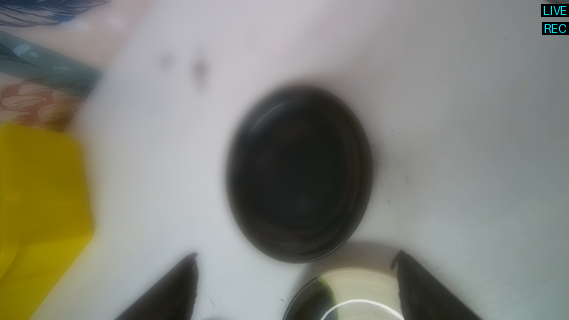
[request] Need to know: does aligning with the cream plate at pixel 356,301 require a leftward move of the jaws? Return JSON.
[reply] {"result": false}
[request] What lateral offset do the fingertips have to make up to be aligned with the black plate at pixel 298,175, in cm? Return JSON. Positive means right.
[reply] {"right_cm": 0.2}
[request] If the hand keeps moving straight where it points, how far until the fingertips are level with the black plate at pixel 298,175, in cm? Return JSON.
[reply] {"result_cm": 11.0}
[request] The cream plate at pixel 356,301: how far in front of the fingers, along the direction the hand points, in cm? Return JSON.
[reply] {"result_cm": 3.1}
